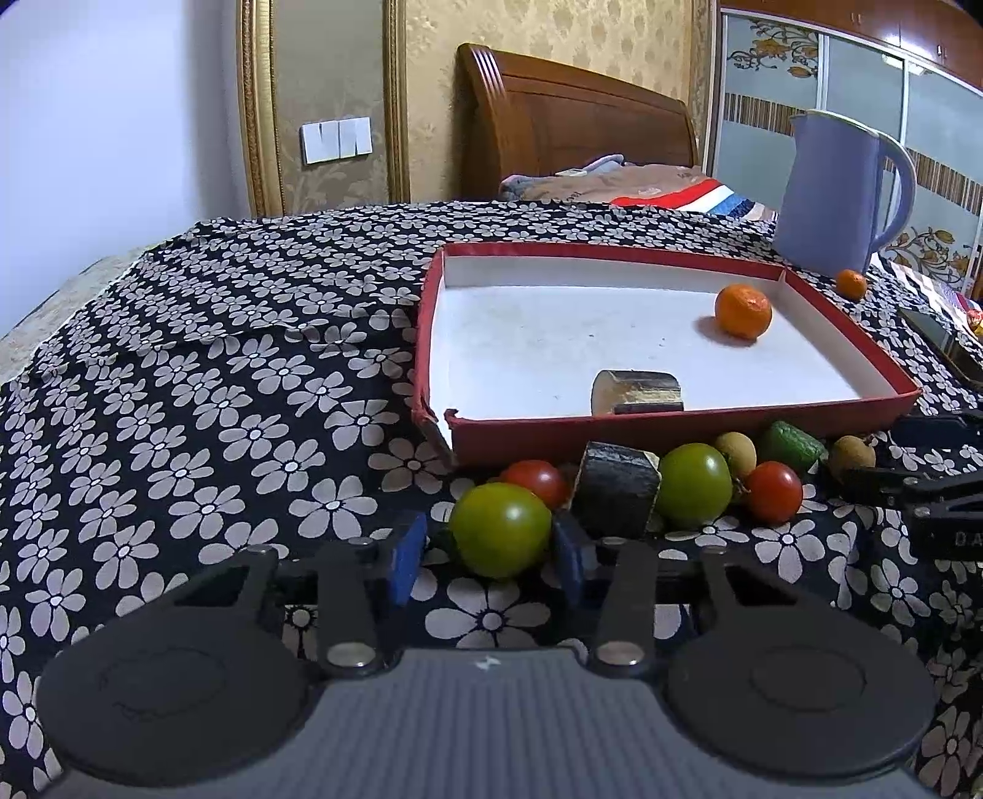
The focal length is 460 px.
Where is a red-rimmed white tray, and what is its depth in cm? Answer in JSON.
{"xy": [520, 326], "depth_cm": 30.0}
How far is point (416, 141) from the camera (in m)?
1.04
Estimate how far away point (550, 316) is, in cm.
31.1
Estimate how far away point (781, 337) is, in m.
0.31
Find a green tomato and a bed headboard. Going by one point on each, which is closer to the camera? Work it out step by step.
Green tomato: at (499, 522), depth ≈ 13.2 cm
Bed headboard: at (540, 117), depth ≈ 120.9 cm
Compare the depths: 13.2 < 120.9
Closer: green tomato
